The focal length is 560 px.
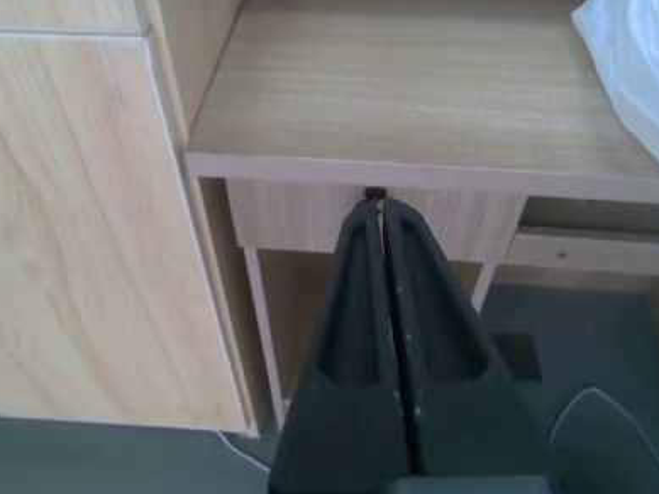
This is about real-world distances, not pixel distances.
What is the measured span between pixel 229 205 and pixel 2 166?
0.744 feet

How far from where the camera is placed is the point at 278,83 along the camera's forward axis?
571mm

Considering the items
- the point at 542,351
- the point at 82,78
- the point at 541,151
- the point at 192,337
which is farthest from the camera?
the point at 542,351

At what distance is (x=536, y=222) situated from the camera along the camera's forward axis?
1.926ft

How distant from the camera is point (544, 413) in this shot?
106.5cm

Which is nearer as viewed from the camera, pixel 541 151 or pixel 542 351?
pixel 541 151

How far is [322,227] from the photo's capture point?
58.2 centimetres

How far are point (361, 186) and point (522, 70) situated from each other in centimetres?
23.0

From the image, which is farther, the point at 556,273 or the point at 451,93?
the point at 556,273

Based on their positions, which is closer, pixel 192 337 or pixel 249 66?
pixel 249 66

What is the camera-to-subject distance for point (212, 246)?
608 mm

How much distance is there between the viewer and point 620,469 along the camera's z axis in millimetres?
1003

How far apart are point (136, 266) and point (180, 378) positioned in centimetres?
25.7

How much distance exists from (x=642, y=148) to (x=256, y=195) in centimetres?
37.3

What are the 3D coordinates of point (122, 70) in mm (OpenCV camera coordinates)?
(-166, -142, 440)

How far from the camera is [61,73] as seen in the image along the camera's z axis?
0.443 m

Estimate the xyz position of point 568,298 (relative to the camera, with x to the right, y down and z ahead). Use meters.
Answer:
(0.535, 0.117, 1.232)

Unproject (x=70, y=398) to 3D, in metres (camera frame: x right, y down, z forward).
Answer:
(-0.416, 0.244, 0.881)

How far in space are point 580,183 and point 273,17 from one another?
39.4cm

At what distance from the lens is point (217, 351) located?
75.6 cm

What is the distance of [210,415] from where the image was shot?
0.907 metres

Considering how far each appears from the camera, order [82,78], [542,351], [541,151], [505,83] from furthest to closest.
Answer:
1. [542,351]
2. [505,83]
3. [541,151]
4. [82,78]

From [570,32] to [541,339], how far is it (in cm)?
70.4
